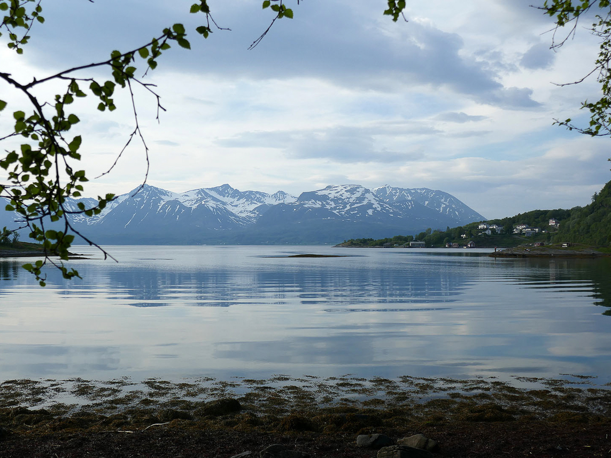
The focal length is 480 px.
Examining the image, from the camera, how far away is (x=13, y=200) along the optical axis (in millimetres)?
5846

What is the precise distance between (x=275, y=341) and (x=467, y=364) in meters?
9.37

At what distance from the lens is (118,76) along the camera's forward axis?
551 centimetres

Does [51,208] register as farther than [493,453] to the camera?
No

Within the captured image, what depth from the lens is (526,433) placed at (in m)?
11.3

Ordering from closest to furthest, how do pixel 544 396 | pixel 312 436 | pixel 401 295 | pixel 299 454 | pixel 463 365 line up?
pixel 299 454 → pixel 312 436 → pixel 544 396 → pixel 463 365 → pixel 401 295

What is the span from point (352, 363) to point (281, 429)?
28.6ft

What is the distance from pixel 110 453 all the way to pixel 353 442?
203 inches

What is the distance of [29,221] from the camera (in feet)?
18.4

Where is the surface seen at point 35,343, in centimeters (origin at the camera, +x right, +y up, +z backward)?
(-1354, -577, -2405)

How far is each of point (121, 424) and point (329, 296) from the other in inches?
1386

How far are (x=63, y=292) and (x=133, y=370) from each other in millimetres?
36572

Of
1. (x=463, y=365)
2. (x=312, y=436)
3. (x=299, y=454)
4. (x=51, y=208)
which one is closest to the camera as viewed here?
(x=51, y=208)

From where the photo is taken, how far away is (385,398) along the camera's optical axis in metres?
15.3

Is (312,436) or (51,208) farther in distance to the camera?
(312,436)

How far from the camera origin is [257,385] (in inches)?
664

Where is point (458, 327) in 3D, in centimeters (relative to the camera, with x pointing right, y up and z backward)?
(912, -585, -2887)

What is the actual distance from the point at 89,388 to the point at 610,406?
16.3 metres

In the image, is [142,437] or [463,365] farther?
[463,365]

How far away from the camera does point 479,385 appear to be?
1690cm

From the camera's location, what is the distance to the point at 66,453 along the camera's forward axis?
32.1ft

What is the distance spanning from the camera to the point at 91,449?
1006 centimetres

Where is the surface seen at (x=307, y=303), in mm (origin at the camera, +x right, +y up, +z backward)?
(136, -6396, -41600)
